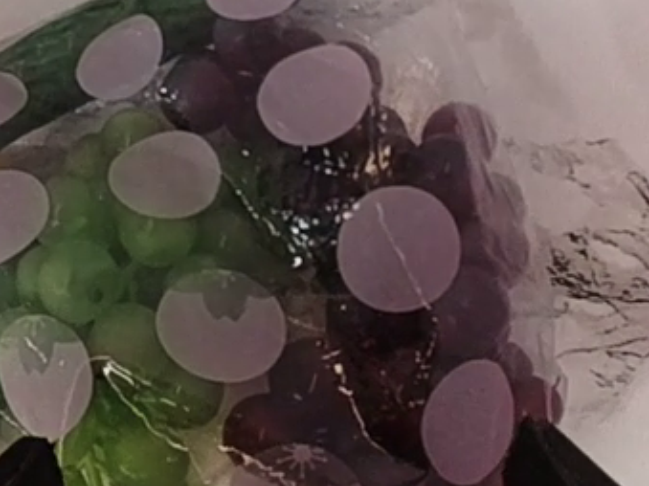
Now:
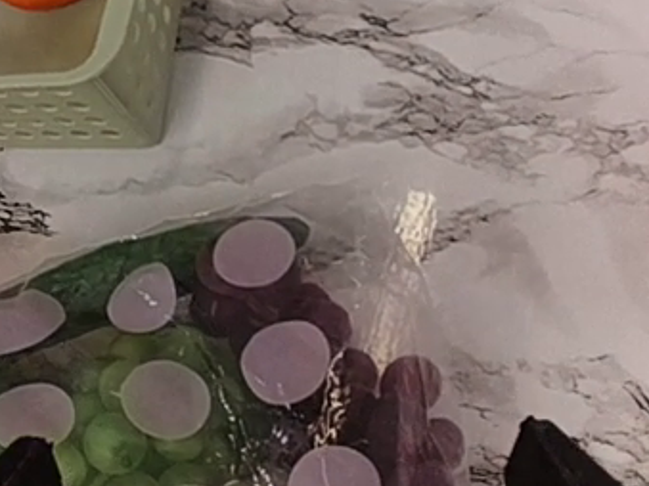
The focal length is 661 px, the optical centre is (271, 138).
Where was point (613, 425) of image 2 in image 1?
[617, 222]
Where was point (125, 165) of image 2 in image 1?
out of view
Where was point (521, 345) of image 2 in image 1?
[507, 121]
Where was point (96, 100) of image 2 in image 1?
out of view
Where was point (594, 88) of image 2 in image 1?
out of view
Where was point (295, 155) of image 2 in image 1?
out of view
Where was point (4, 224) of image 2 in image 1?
out of view
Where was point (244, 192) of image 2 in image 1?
out of view
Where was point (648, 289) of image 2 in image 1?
out of view
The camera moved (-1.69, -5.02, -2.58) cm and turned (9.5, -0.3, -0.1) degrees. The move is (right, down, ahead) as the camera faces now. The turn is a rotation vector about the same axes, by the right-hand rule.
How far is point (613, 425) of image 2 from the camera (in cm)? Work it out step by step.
In image 1: (617, 222)
Lens distortion: too large to triangulate
Depth by eye ≈ 21.2 cm
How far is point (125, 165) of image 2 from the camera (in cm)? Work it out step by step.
In image 1: out of view, so can't triangulate
Depth by eye ≈ 29.7 cm
